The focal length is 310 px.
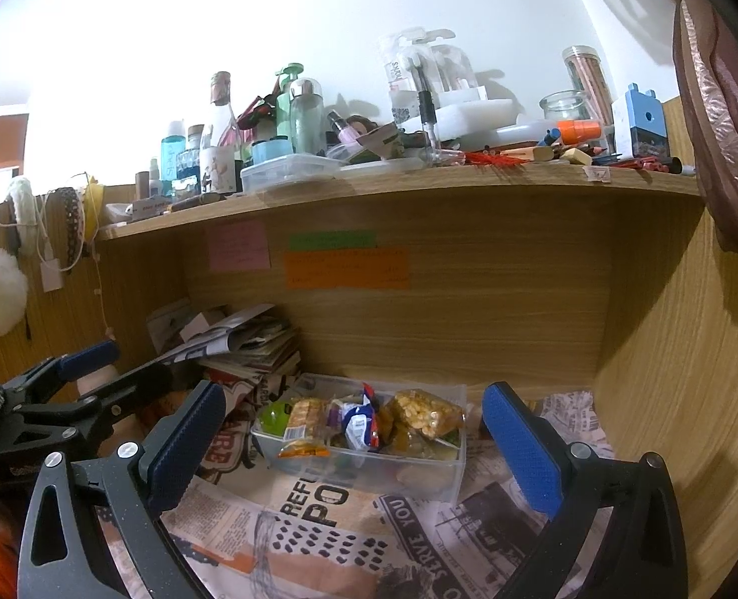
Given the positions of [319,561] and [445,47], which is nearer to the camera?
[319,561]

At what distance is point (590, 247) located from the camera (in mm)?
350

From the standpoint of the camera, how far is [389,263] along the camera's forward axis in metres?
0.447

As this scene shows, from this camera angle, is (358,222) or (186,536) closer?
(186,536)

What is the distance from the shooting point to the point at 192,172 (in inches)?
11.82

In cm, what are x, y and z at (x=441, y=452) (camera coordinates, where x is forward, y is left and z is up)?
(29.3, -7.9, -16.2)

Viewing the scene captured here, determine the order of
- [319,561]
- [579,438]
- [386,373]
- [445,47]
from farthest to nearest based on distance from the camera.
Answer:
[386,373], [579,438], [445,47], [319,561]

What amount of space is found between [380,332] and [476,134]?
0.332 m

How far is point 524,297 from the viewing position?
403 mm

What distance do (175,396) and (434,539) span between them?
458 millimetres

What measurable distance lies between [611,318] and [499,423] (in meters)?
0.404

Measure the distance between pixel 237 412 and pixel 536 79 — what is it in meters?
0.698

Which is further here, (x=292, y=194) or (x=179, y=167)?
(x=179, y=167)

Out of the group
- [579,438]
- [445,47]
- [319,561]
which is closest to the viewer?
[319,561]

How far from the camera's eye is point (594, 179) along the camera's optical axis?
0.525ft

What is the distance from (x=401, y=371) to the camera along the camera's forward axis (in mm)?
494

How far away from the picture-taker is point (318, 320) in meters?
0.510

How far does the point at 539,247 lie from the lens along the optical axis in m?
0.376

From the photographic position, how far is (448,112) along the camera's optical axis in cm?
21.8

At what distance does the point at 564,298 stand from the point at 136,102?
100.7 centimetres

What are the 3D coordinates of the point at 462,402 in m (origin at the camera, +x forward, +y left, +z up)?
(0.383, -0.126, -0.137)

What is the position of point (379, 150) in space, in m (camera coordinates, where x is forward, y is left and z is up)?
(0.197, -0.009, 0.103)

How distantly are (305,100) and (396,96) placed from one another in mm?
109
